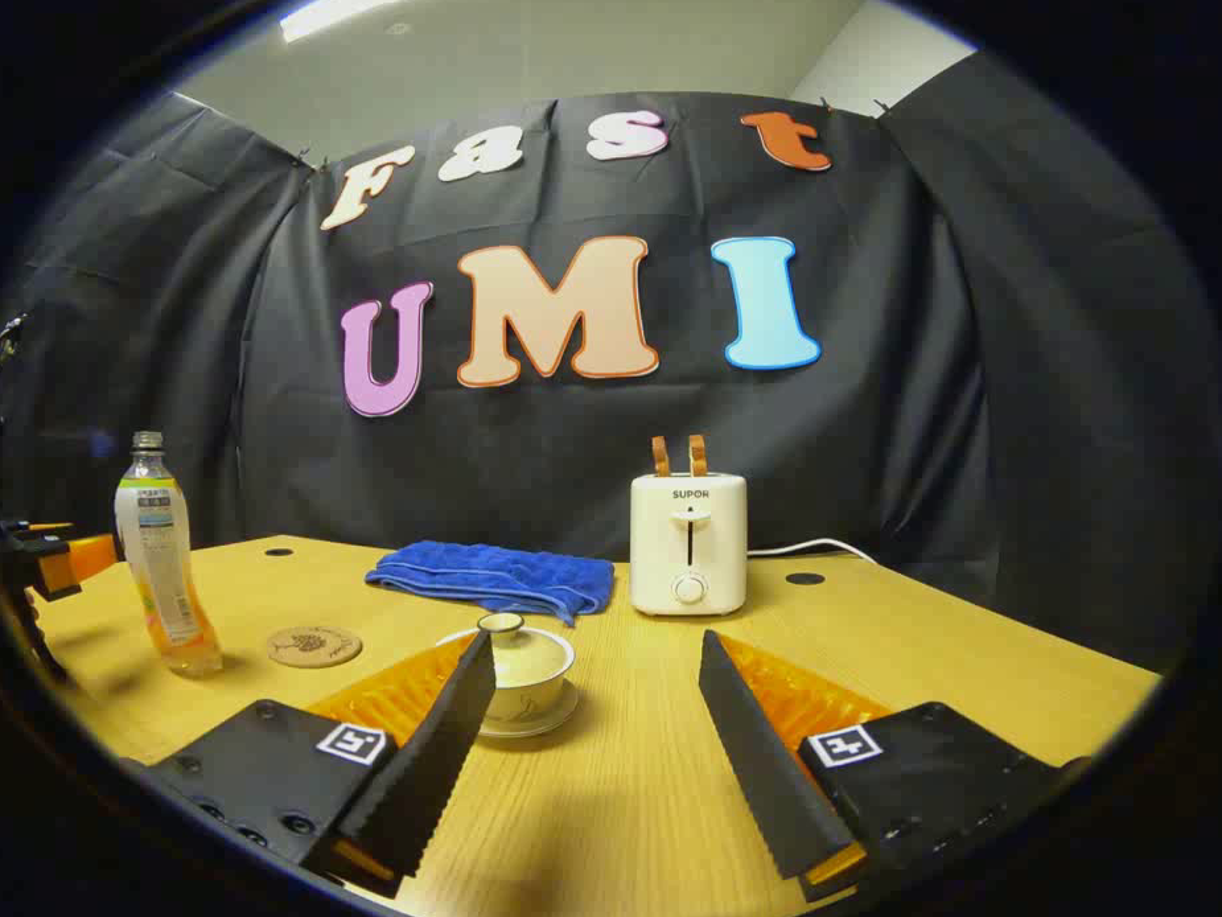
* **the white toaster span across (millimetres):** 129
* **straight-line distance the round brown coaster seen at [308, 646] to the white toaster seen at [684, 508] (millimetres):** 427
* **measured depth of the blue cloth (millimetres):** 527
